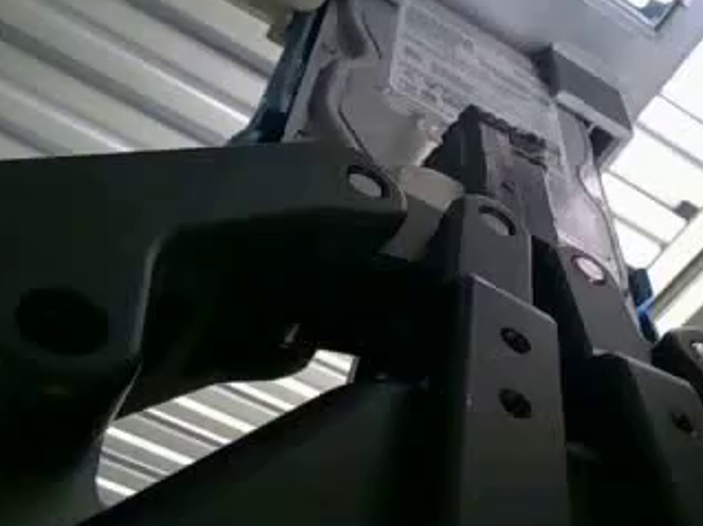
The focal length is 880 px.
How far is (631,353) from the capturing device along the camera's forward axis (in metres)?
0.111

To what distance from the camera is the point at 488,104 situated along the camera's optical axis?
249 mm

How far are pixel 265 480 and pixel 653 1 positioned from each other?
263 millimetres

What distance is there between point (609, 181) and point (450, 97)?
0.140 metres

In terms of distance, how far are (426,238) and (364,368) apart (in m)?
0.020

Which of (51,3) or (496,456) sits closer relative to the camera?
(496,456)

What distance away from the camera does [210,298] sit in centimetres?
10.1

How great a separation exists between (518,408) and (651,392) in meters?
0.018

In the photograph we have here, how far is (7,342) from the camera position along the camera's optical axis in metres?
0.072

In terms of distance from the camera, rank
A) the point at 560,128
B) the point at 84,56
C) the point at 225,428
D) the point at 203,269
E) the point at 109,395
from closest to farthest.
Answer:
the point at 109,395 < the point at 203,269 < the point at 560,128 < the point at 84,56 < the point at 225,428

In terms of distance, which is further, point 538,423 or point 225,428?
point 225,428

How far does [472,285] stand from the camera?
101 millimetres

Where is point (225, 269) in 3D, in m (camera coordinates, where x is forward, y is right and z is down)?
(0.099, -0.013, 0.001)

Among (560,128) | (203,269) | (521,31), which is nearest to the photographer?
(203,269)

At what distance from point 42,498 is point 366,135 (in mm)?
134

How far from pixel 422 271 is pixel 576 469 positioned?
0.106ft

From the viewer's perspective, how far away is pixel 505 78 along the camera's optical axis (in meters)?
0.277

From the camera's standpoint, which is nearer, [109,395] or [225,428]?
[109,395]

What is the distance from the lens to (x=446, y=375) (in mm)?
87

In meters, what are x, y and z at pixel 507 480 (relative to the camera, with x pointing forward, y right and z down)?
(0.076, 0.014, 0.019)

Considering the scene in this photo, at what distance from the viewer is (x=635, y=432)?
0.294 feet

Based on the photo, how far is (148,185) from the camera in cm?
9.4

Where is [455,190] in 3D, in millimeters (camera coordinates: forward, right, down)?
(136, 16, -11)
